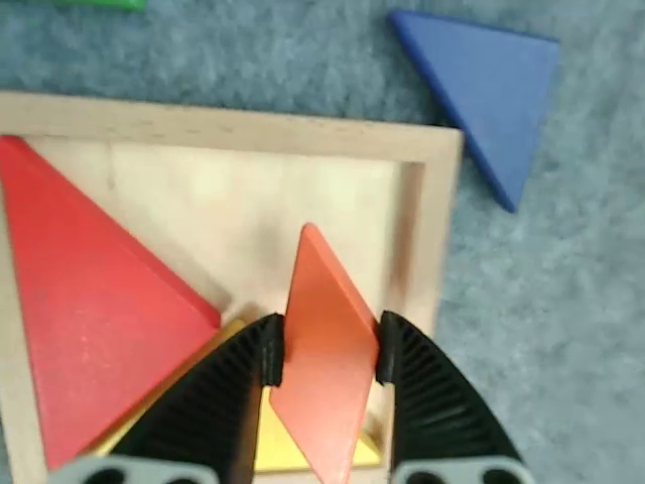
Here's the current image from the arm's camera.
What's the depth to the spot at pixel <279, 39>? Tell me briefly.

It's 11.4 centimetres away.

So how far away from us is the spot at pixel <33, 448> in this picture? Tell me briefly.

Maybe 12.8 centimetres.

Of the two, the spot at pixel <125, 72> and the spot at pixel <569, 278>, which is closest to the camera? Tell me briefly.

Closer: the spot at pixel <125, 72>

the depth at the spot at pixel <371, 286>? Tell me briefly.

Maybe 13.7 centimetres.

